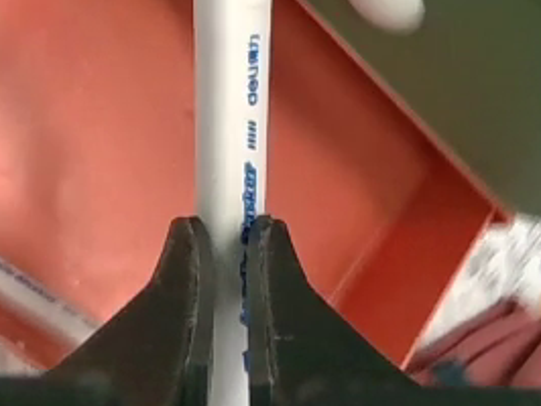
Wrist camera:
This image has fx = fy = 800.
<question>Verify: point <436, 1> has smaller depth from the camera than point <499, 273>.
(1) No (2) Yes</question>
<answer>2</answer>
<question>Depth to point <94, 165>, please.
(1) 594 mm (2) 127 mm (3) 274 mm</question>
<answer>3</answer>
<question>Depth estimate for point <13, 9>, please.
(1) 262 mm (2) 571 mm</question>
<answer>1</answer>
